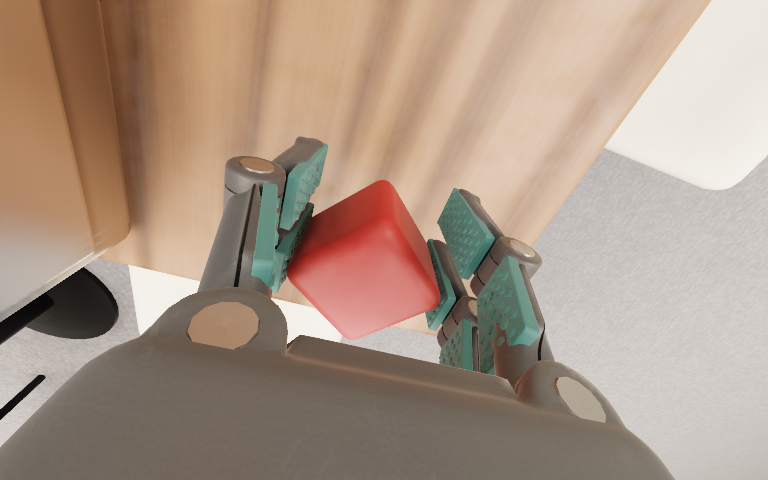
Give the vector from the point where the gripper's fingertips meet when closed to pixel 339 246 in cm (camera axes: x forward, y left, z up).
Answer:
(-3.1, 1.2, -0.8)

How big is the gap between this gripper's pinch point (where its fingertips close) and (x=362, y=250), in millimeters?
33

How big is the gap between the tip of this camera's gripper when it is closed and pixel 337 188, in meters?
0.08

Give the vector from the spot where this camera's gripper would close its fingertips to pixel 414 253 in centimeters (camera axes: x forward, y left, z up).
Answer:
(-2.5, -1.5, -1.1)

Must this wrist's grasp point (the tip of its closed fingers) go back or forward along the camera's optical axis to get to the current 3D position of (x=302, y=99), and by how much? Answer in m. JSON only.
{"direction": "forward", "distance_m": 0.040}

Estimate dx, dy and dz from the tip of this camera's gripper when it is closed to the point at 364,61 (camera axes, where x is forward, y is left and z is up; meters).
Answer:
(0.030, 0.008, 0.096)

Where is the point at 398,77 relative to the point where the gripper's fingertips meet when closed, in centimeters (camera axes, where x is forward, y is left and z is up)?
(3.4, -1.2, 8.9)

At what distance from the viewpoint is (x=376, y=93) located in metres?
0.17

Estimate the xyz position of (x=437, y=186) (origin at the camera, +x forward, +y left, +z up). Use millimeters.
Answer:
(199, -38, 38)

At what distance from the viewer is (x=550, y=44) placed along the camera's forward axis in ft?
0.51

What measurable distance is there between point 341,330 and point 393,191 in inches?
2.50

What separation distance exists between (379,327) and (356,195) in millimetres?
58

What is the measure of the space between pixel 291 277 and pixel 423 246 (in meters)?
0.06

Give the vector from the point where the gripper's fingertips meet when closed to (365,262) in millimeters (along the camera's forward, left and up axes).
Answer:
(-29, 3, -14)

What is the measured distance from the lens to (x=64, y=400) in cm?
2.5

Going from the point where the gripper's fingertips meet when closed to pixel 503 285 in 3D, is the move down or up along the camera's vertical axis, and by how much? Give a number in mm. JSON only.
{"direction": "down", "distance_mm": 18}

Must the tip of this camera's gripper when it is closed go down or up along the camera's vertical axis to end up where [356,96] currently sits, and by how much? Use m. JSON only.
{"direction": "up", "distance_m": 0.080}

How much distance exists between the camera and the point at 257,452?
0.084 ft

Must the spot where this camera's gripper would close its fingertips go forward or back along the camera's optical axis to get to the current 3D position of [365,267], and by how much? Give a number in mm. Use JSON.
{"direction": "back", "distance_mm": 28}

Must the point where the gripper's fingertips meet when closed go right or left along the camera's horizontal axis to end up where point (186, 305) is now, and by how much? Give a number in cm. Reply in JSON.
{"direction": "left", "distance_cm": 2.3}
